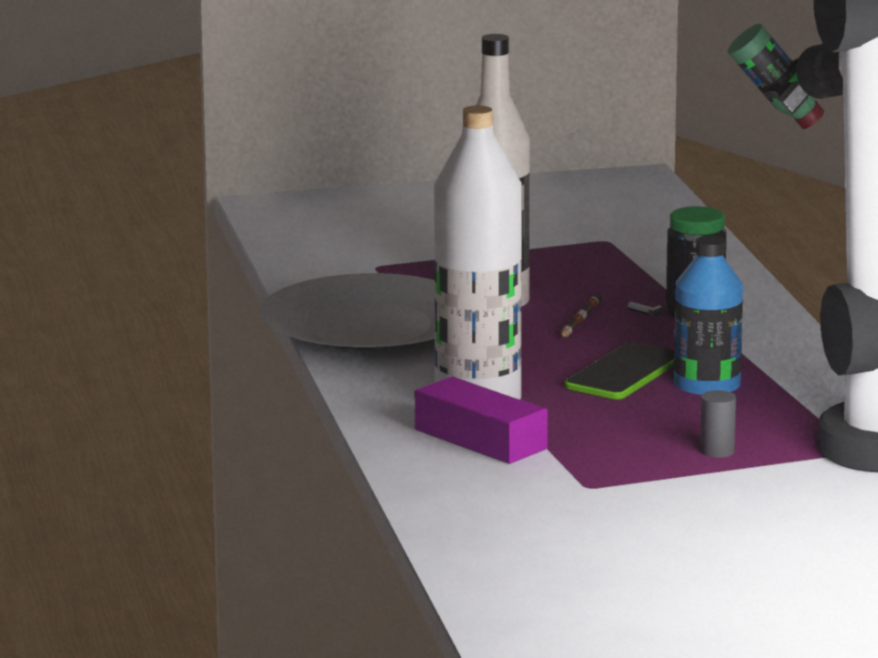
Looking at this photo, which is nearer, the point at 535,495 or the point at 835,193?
the point at 535,495

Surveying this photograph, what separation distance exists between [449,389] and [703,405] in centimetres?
25.8

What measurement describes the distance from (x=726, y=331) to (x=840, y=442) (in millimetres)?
226

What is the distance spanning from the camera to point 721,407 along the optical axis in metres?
3.358

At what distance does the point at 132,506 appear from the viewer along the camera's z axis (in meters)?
5.271

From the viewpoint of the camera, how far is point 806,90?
3484 mm

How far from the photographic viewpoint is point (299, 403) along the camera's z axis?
4.282 metres

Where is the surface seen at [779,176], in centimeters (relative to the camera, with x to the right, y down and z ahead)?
(67.8, -30.3, 681.9)

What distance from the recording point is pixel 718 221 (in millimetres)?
3706

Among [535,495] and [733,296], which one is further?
[733,296]

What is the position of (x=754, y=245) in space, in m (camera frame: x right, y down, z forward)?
(0.590, -0.157, 6.424)

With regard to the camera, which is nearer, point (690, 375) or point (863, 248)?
point (863, 248)

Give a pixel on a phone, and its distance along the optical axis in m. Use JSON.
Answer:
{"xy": [622, 371], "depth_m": 3.577}

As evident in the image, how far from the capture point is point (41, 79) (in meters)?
7.427

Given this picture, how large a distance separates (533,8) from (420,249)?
385 millimetres

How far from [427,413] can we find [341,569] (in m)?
0.978

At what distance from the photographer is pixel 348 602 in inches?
172.87

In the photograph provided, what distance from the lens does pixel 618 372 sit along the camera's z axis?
3574 mm
